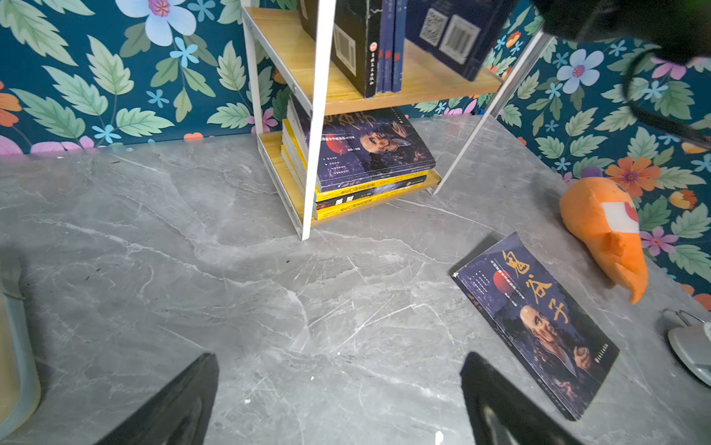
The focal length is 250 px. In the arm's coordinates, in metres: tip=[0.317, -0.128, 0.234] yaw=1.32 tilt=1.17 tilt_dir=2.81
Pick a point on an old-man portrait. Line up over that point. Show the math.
Old-man portrait: at (538, 319)
Going straight down, the gripper lands at: (299, 421)
Gap right in the image ≈ 0.344 m
Gap up in the image ≈ 0.114 m
Image right, in the arm's axes = (cos(yaw), sin(yaw)) = (cos(1.32), sin(1.32)) = (0.248, 0.969)
Image up, in the arm's axes = (-sin(yaw), cos(yaw)) = (-0.969, 0.248)
Move = gap right × image right + gap up × image up = 0.344 × (0.248, 0.969) + 0.114 × (-0.969, 0.248) = (-0.025, 0.362) m
New position = tip + move = (0.317, -0.128) + (-0.025, 0.362) = (0.292, 0.234) m
Length of the move = √((-0.025)² + 0.362²) = 0.363 m
Lined up to begin with (within 0.02 m)? 0.363 ≥ 0.02, so no
